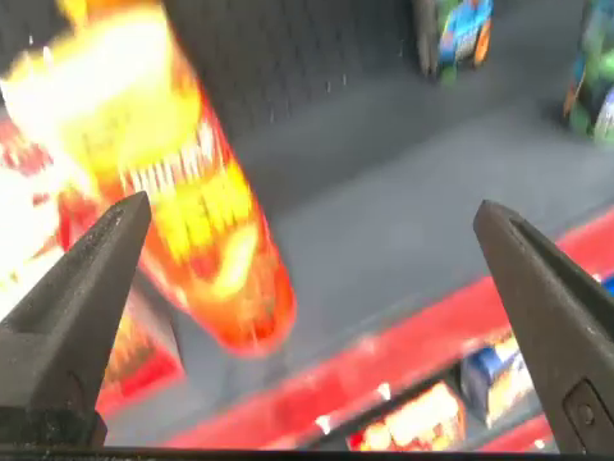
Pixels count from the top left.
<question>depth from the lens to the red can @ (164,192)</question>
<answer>Its depth is about 208 mm.</answer>
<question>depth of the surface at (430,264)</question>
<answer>Its depth is about 308 mm.</answer>
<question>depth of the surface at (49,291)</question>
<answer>Its depth is about 77 mm.</answer>
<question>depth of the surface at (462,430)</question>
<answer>Its depth is about 587 mm.</answer>
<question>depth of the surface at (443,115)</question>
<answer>Its depth is about 426 mm.</answer>
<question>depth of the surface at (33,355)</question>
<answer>Its depth is about 65 mm.</answer>
